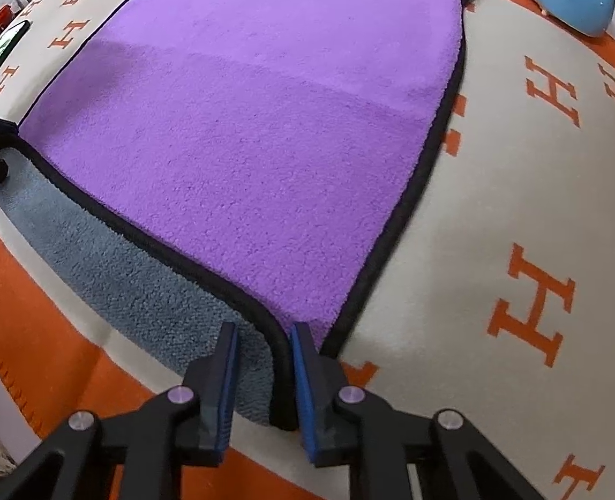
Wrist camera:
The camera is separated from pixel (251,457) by 4.7 in.
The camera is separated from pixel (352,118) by 6.0 in.
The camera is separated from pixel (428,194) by 5.7 in.
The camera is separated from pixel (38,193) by 5.9 in.
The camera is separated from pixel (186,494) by 4.5 in.
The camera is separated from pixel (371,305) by 5.3 in.
